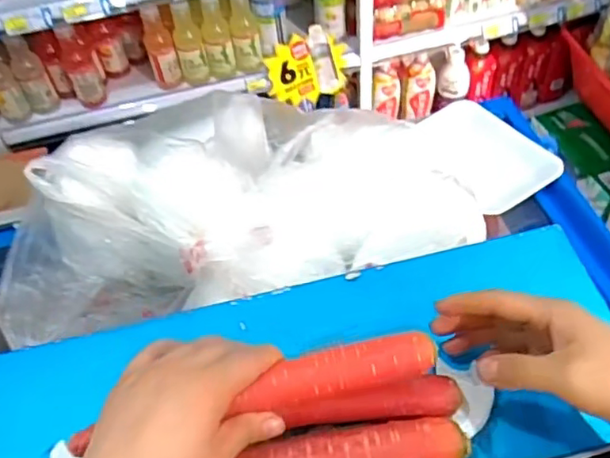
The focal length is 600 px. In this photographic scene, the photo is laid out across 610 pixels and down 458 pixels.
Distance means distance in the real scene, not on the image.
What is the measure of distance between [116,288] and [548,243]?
45.9 centimetres

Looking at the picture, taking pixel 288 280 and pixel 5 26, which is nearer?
pixel 288 280

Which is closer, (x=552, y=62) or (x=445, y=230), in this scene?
(x=445, y=230)

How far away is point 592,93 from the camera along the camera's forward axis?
1.55 metres

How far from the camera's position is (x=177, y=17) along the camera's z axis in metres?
1.30

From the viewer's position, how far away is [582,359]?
331mm

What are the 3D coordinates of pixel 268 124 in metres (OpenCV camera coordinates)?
(-0.046, -0.131, 0.749)

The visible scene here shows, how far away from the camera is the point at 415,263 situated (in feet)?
1.59

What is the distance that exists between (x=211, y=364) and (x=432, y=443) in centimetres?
14.7

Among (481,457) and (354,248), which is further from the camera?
(354,248)

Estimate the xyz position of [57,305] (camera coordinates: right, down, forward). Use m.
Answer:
(-0.277, 0.086, 0.668)

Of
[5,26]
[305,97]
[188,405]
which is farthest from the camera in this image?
[305,97]

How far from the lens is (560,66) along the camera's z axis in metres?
1.73

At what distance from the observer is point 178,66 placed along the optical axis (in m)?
1.37

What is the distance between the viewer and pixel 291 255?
0.59 meters

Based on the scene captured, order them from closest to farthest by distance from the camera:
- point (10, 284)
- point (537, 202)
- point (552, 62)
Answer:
point (10, 284) < point (537, 202) < point (552, 62)

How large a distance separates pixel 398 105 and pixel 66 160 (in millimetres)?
1172

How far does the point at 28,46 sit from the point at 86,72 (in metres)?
0.13

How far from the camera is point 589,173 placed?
5.065 ft

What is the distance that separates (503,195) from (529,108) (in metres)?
1.18

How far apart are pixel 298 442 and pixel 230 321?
11.9 centimetres

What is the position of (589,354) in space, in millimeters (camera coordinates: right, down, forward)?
(158, 70, 331)

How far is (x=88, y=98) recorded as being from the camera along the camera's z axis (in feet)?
4.47
